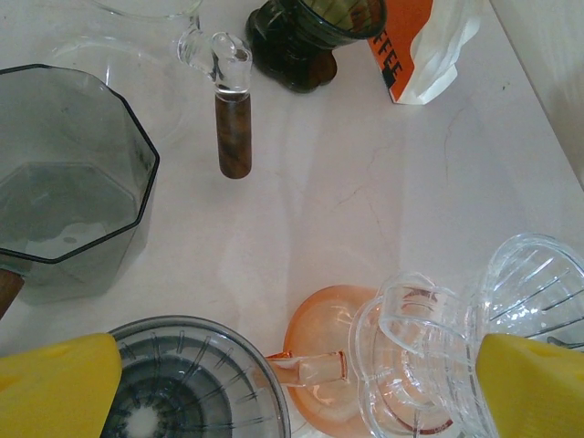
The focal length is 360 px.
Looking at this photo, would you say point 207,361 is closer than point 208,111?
Yes

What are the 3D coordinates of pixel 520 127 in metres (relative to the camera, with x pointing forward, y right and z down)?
(0.532, 0.341, -0.137)

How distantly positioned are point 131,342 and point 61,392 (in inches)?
3.21

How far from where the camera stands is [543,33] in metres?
0.608

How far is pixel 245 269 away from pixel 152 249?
65 mm

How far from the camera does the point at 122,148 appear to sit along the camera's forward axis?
19.3cm

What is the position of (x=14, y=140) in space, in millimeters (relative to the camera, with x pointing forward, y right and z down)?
(189, -148, -41)

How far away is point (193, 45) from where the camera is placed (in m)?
0.184

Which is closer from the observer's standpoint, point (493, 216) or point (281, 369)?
point (281, 369)

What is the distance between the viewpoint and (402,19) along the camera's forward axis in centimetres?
36.3

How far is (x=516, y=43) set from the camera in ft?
2.100

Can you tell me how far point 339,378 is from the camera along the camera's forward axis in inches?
7.66

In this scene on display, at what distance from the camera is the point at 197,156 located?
27.2 centimetres

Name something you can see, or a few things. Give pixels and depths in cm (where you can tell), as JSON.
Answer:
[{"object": "wooden handle", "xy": [234, 129], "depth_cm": 21.2}, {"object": "grey octagonal cup", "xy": [64, 182], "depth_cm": 22.4}, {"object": "clear dripper", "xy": [456, 347]}, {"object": "grey dripper", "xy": [196, 379], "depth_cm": 18.1}]

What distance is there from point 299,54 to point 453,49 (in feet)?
0.547

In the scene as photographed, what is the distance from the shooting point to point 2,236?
202 millimetres

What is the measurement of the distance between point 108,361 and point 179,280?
0.151 metres

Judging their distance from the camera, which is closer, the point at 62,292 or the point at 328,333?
the point at 62,292
